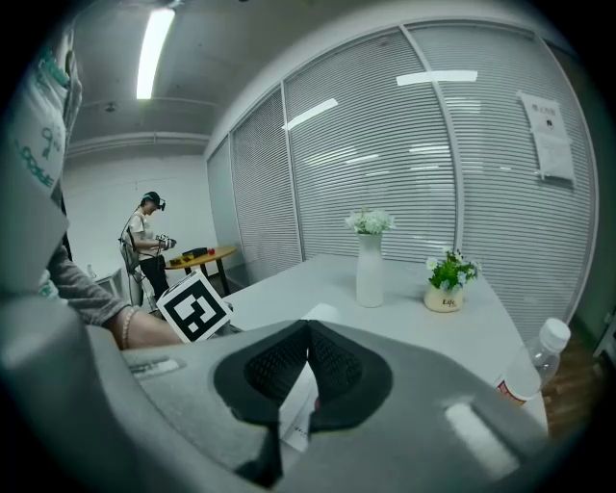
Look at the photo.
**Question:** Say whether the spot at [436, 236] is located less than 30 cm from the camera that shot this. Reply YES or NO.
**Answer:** NO

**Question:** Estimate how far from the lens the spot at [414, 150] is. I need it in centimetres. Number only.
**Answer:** 61.8

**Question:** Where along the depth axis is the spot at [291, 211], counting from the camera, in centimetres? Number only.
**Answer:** 127.9

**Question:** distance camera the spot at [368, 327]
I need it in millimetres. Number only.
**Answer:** 351

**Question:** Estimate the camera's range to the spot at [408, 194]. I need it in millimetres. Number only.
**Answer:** 705

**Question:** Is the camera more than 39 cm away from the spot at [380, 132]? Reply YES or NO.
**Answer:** YES

